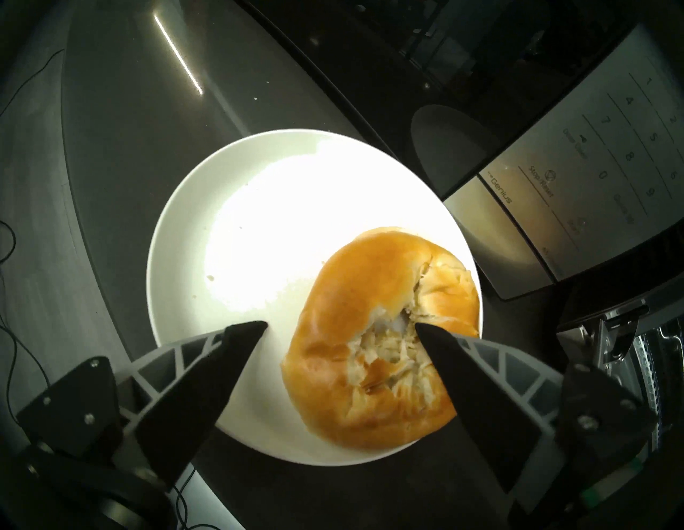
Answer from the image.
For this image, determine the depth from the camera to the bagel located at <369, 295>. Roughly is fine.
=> 11 cm
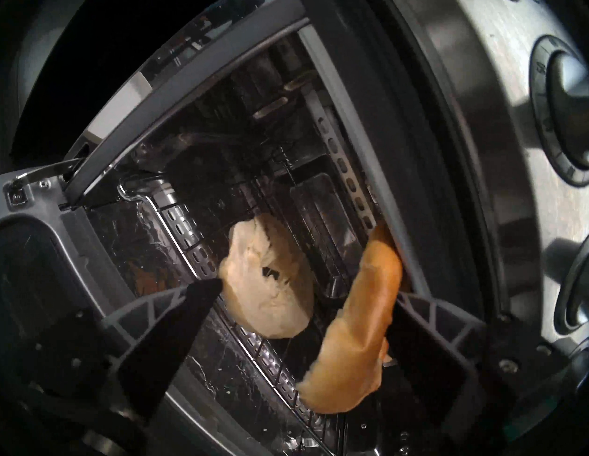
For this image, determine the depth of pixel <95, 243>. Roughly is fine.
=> 12 cm
